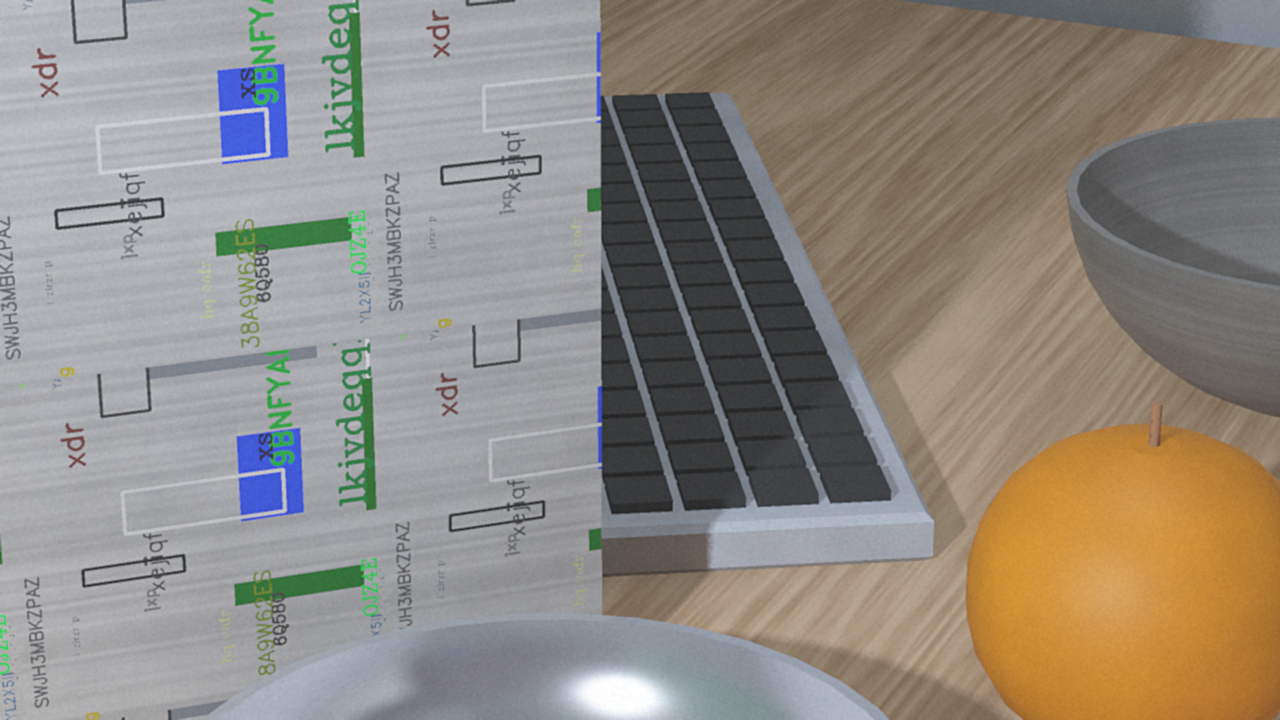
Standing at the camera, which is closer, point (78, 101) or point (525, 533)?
point (78, 101)

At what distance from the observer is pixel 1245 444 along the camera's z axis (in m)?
0.87

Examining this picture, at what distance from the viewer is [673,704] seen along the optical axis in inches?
26.67

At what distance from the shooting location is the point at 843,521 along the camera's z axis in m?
0.79

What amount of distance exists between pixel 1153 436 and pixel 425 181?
0.560 feet

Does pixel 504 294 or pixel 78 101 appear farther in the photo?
pixel 504 294

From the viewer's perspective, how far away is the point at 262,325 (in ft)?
2.20

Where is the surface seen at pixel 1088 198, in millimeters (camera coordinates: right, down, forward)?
(133, -48, 921)

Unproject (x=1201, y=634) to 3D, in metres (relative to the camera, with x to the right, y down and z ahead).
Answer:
(0.121, 0.059, 0.665)

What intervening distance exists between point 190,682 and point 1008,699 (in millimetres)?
184

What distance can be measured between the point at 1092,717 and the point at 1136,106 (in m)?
0.51

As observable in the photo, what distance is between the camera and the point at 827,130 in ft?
3.69

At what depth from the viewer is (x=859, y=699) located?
25.51 inches

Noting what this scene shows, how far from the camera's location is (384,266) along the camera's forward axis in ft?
2.22

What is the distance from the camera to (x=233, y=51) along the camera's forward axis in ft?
2.12

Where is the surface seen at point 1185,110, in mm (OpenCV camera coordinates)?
(202, -93, 1149)

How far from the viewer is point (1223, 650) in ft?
2.19

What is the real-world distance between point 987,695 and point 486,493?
0.431 ft

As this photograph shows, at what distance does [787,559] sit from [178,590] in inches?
6.96

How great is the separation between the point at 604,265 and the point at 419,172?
0.958 feet
